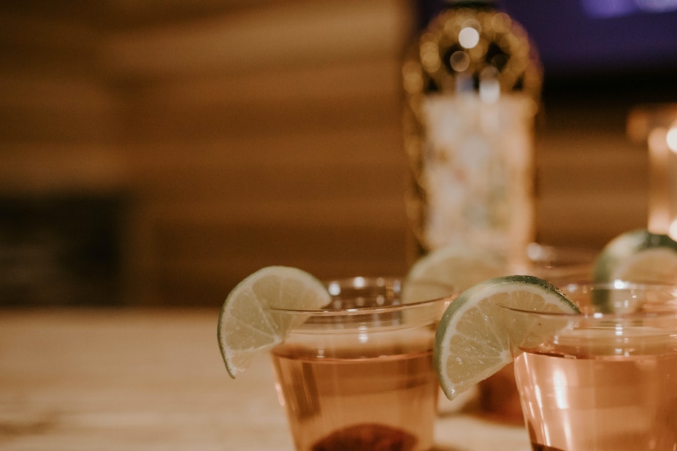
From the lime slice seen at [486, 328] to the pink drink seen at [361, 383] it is two inches.
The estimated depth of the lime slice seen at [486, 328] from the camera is twelve inches.
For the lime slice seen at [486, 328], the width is one inch.
